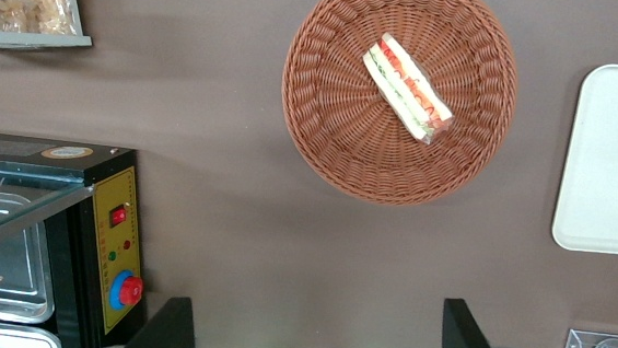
Query: On which side of the sandwich, left or right as the camera sees it, should a brace go so it doesn't tip when the gripper pulls it sideways?
A: left B: right
Result: A: left
Query: If the robot grabbed at the view's centre and missed the sandwich, which way should the next attempt move, right or left?
A: left B: right
Result: B: right
